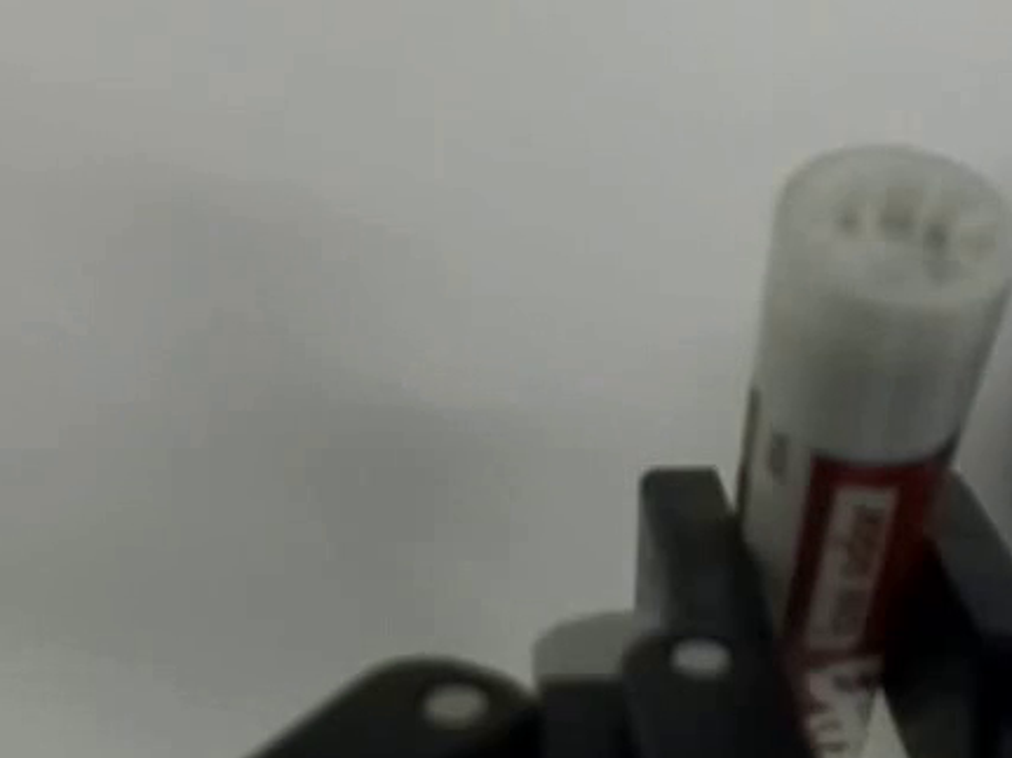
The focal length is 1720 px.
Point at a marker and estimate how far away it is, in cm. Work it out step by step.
Position in the image: (895, 224)
Endpoints: (747, 419), (941, 483)
Apparent span = √((941 − 747)² + (483 − 419)²) = 204 px
True span ≈ 1.7 cm
Distance from the camera = focal length × true span / apparent span = 1720 × 1.7 / 204 = 14.3 cm
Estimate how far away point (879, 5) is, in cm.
24.5
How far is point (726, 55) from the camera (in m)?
0.24
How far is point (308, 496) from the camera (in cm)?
25.1
